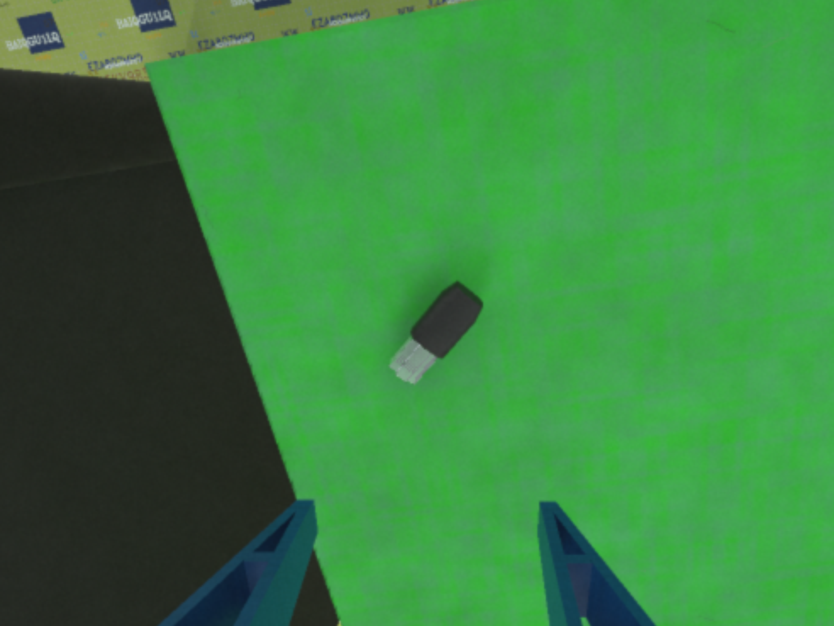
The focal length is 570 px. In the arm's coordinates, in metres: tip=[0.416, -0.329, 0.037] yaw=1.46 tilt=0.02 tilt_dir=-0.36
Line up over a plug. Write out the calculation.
Plug: at (436, 331)
Spot straight below the gripper: (444, 367)
Offset right in the picture ≈ -0.002 m
Offset up in the picture ≈ 0.019 m
Picture right, in the arm's axes = (cos(yaw), sin(yaw)) = (cos(1.46), sin(1.46)) = (0.111, 0.994)
Picture up, in the arm's axes = (-sin(yaw), cos(yaw)) = (-0.994, 0.111)
Move = offset right · picture right + offset up · picture up = -0.002 · (0.111, 0.994) + 0.019 · (-0.994, 0.111) = (-0.019, 0.000) m
New position = tip + move = (0.416, -0.329) + (-0.019, 0.000) = (0.397, -0.329) m
Length of the move = √((-0.019)² + 0.000²) = 0.019 m
Already lined up (within 0.02 m)? 0.019 < 0.02, so yes
